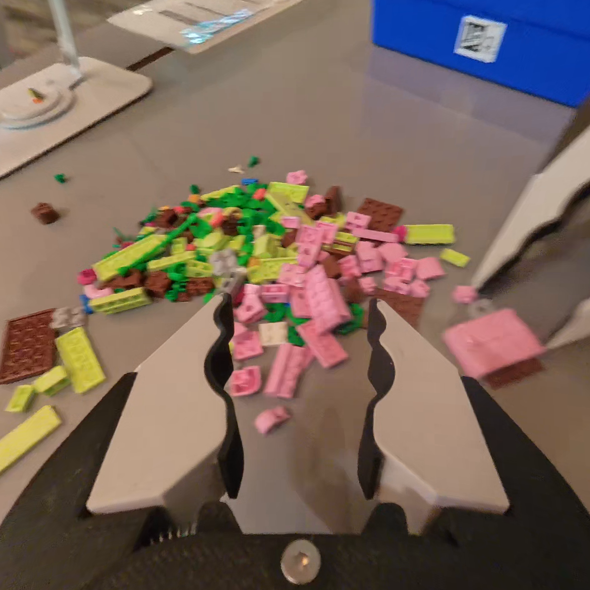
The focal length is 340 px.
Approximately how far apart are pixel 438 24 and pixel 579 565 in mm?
468

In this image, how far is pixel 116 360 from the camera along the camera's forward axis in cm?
21.3

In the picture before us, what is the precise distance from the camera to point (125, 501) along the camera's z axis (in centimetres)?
5.9

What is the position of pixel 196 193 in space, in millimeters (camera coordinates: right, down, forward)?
(-83, -82, 303)

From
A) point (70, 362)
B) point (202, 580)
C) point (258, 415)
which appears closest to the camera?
point (202, 580)

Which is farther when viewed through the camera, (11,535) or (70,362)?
(70,362)

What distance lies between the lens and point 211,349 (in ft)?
0.329

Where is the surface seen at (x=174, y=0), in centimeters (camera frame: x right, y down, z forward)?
(-18.8, -45.8, 60.2)

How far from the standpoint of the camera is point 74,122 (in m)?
0.391

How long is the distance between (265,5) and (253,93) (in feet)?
0.836

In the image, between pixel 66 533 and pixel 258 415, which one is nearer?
pixel 66 533

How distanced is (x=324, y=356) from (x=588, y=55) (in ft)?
1.137

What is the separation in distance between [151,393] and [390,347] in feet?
0.224

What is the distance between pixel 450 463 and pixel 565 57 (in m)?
0.403

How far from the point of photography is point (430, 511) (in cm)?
5.8

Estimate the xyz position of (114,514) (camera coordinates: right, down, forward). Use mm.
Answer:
(-32, 40, 57)

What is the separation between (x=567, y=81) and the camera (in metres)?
0.322

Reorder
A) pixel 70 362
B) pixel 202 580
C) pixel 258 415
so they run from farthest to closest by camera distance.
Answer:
1. pixel 70 362
2. pixel 258 415
3. pixel 202 580

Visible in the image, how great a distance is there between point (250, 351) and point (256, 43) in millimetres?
451

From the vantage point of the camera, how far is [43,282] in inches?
10.24

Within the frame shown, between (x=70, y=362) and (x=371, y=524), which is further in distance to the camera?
(x=70, y=362)

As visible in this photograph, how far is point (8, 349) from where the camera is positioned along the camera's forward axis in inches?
8.73

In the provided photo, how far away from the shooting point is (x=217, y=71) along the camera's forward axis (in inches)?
17.49
